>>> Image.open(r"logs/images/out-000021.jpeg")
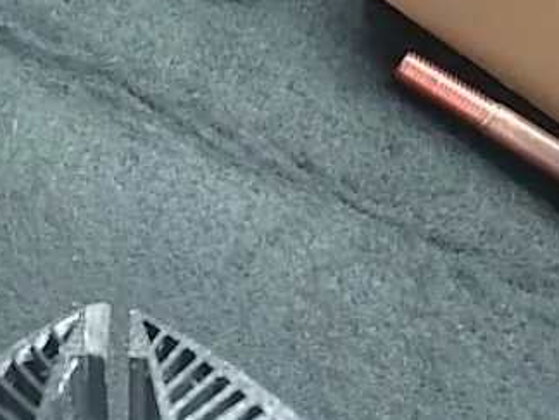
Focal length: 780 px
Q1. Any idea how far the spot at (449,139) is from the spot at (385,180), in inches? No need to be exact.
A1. Close to 1 inch.

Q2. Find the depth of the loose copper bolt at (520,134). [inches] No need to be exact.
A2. Roughly 9 inches.

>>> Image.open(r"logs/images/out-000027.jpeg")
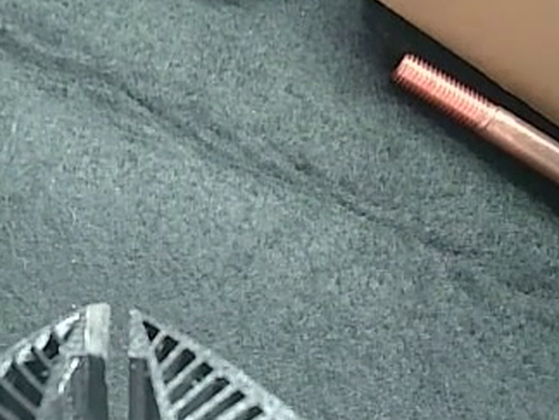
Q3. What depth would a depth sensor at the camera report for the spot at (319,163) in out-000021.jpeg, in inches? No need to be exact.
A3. 9 inches from the camera.

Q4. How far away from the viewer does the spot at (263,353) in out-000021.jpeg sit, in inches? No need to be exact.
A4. I'd estimate 8 inches.

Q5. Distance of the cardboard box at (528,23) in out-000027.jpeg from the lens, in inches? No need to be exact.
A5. 9 inches.

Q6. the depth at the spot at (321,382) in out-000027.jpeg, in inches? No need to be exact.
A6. It's roughly 8 inches from the lens.

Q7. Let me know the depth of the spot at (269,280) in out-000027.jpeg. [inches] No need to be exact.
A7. I'd say 8 inches.

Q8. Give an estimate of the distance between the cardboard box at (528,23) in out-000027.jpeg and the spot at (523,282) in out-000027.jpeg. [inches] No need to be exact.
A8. Close to 3 inches.

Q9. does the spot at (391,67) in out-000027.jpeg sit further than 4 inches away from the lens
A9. Yes.

